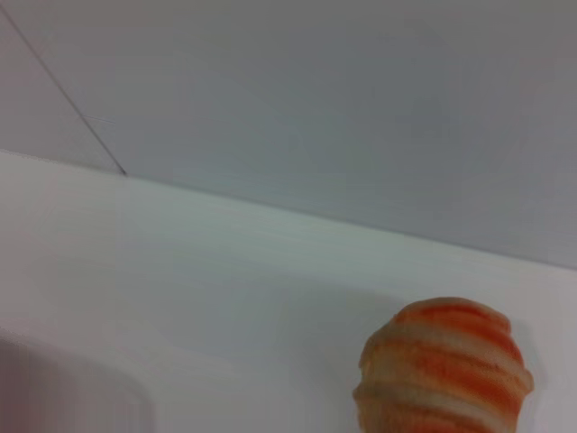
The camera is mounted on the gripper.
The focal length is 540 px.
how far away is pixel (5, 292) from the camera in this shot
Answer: From where the picture was taken, pixel (5, 292) is about 0.355 m away.
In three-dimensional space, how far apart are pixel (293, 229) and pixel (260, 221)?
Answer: Measured in 3D, the distance from pixel (293, 229) to pixel (260, 221) is 0.023 m.
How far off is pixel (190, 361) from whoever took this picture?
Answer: The distance from the camera to pixel (190, 361) is 0.307 m.
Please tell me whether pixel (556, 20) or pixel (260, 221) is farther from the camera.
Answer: Of pixel (556, 20) and pixel (260, 221), the one farther from the camera is pixel (260, 221).
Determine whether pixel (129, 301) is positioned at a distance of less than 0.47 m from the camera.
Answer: Yes.
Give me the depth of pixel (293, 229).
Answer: The estimated depth of pixel (293, 229) from the camera is 0.341 m.
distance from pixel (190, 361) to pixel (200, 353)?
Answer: The distance from pixel (190, 361) to pixel (200, 353) is 0.007 m.
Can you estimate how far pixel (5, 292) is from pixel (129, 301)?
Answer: The straight-line distance between pixel (129, 301) and pixel (5, 292) is 0.087 m.
